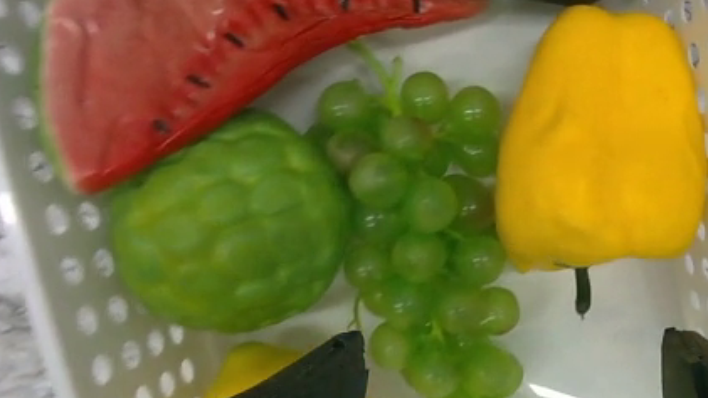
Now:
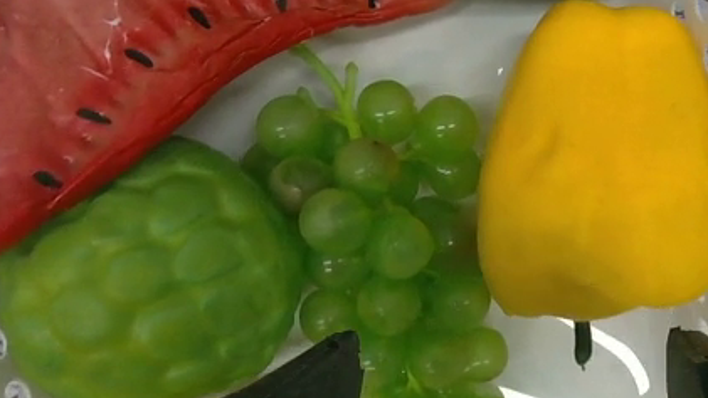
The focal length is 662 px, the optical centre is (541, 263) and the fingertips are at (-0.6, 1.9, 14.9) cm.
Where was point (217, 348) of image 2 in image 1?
[279, 272]
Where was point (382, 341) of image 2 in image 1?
[412, 288]
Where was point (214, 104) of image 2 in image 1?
[287, 86]
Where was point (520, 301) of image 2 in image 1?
[529, 247]
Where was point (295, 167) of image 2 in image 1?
[347, 137]
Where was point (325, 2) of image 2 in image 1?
[379, 6]
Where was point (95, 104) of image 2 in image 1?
[199, 72]
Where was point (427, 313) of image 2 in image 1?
[451, 271]
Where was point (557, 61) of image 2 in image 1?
[564, 51]
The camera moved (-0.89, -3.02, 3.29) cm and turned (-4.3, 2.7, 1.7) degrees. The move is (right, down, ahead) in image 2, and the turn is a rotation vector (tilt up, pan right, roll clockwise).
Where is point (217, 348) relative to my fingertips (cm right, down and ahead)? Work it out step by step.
Same point in image 1: (279, 272)
Lens distortion: small
Without the rotation = (279, 272) rotated by (4.3, -2.7, -1.7) degrees = (241, 230)
Disparity in y = 230 - 348 = -118 px
Pixels from centre = 230 - 263 = -33 px
Depth = (focal length * move down - pixels from centre * move ahead) / disparity = (662 * (-3.02) - (-33) * 3.29) / (-118) = (-1999.24 - (-108.57)) / (-118) = -1890.67 / (-118) = 16.0 cm
Right of the camera = (x - centre x) * depth / focal length = (217 - 541) * 16.0 / 662 = -7.8 cm
Down from the camera = (y - centre y) * depth / focal length = (348 - 263) * 16.0 / 662 = 2.1 cm
From the fingertips = (right, down, depth) - fingertips = (-7.8, 2.1, 16.0) - (-0.6, 1.9, 14.9) = (-7.2, 0.2, 1.1) cm
Would closing now pinch that exact spot? no
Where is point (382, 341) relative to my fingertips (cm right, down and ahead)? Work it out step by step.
Same point in image 1: (412, 288)
Lens distortion: small
Without the rotation = (412, 288) rotated by (4.3, -2.7, -1.7) degrees = (379, 243)
Disparity in y = 243 - 341 = -98 px
Pixels from centre = 243 - 263 = -20 px
Depth = (focal length * move down - pixels from centre * move ahead) / disparity = (662 * (-3.02) - (-20) * 3.29) / (-98) = (-1999.24 - (-65.8)) / (-98) = -1933.44 / (-98) = 19.7 cm
Right of the camera = (x - centre x) * depth / focal length = (382 - 541) * 19.7 / 662 = -4.7 cm
Down from the camera = (y - centre y) * depth / focal length = (341 - 263) * 19.7 / 662 = 2.3 cm
From the fingertips = (right, down, depth) - fingertips = (-4.7, 2.3, 19.7) - (-0.6, 1.9, 14.9) = (-4.1, 0.4, 4.8) cm
Would closing now pinch that exact spot? no
